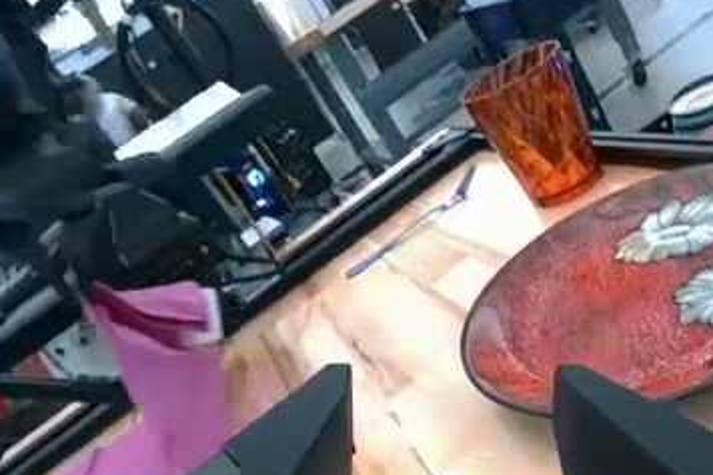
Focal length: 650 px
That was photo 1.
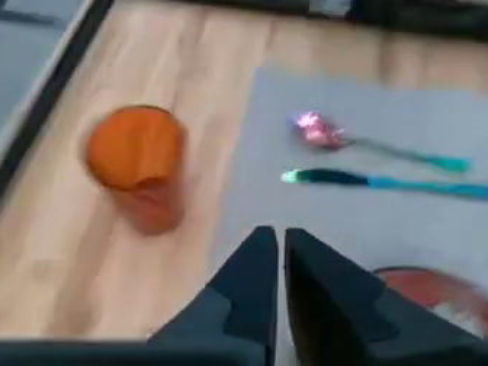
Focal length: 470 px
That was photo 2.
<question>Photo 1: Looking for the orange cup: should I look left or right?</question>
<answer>right</answer>
